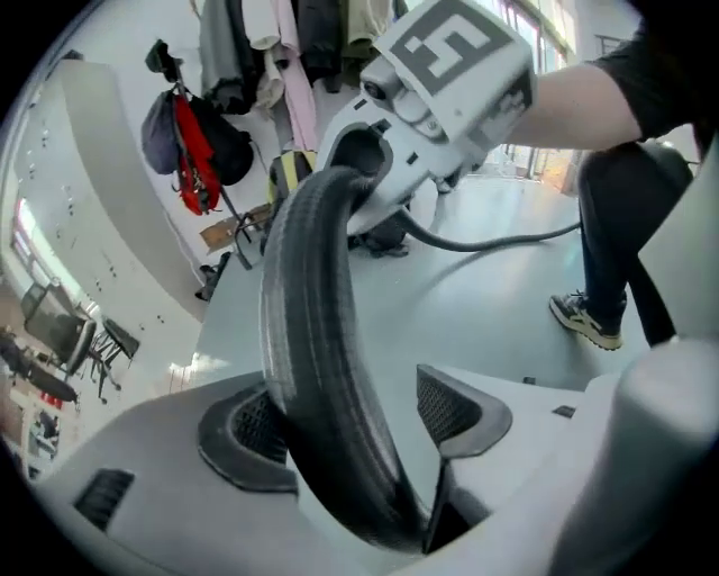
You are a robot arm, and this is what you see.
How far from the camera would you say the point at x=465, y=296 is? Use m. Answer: 0.489m
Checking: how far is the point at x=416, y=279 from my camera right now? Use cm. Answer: 57.0cm
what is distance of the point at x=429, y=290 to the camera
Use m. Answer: 0.527m
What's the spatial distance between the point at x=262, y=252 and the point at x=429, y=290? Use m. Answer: 0.661m
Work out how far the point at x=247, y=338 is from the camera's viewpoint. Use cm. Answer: 47.4cm
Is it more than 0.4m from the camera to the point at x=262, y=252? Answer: yes
